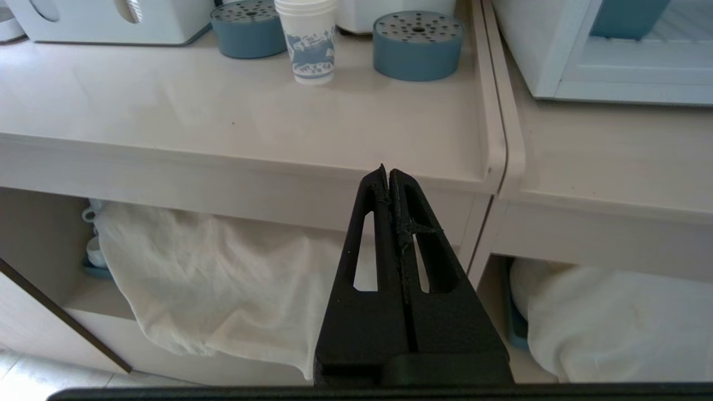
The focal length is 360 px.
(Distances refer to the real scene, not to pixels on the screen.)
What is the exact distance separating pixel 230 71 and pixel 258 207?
0.710 feet

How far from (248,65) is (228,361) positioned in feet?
2.13

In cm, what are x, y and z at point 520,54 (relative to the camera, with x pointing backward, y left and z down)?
(-45.0, -20.2, -18.1)

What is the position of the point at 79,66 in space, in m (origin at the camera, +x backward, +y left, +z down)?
(-0.528, 0.406, -0.194)

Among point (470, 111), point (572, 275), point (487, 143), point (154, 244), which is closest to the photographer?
point (487, 143)

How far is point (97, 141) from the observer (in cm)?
38.7

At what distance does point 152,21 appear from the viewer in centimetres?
54.9

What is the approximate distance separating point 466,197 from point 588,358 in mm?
494

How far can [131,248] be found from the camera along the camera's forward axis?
74.1 centimetres

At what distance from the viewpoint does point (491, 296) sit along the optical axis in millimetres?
774

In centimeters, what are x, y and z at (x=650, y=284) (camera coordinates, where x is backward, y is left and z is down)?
(-52.3, -42.5, 12.4)

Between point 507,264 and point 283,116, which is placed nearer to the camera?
point 283,116

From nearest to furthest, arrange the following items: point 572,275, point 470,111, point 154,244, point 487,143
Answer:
1. point 487,143
2. point 470,111
3. point 572,275
4. point 154,244

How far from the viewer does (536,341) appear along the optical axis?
2.078ft

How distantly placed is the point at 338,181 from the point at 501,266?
0.60m

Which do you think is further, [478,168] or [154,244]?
[154,244]

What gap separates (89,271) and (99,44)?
1.706 feet

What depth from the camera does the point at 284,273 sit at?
662 mm

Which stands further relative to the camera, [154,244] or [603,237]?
[154,244]

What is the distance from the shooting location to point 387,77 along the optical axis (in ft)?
1.56

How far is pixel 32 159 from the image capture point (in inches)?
16.98

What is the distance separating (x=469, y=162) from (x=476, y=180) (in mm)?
25

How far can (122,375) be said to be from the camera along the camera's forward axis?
105.6cm
